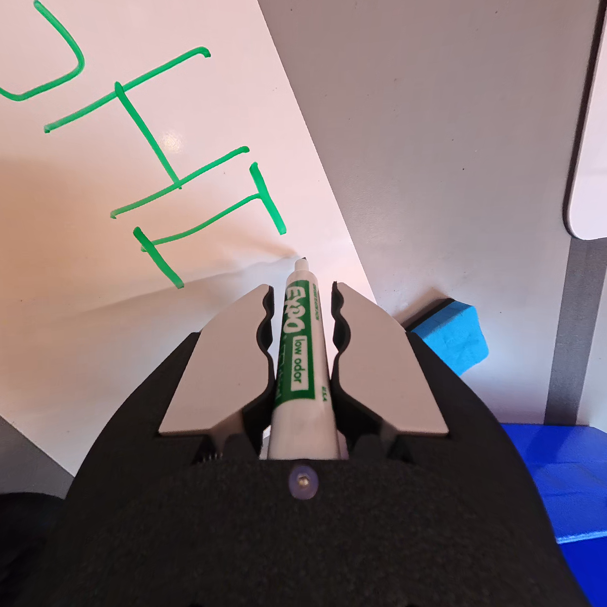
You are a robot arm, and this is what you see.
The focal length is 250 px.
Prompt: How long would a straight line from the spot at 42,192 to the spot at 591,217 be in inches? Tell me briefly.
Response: Roughly 14.5 in in a straight line.

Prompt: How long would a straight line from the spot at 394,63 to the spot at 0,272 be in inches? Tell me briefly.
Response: Roughly 9.4 in in a straight line.

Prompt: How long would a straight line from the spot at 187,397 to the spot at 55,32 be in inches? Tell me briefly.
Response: Roughly 6.6 in in a straight line.

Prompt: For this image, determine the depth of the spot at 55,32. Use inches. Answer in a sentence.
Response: It's about 4.3 in away.

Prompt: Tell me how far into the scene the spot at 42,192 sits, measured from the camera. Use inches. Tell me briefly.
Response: Approximately 4.9 in.

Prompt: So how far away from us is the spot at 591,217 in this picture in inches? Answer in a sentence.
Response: The depth is 8.1 in.

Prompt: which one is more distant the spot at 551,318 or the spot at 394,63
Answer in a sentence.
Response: The spot at 551,318 is the farther one.

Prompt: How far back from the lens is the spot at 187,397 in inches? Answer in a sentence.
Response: It's roughly 2.8 in from the lens.

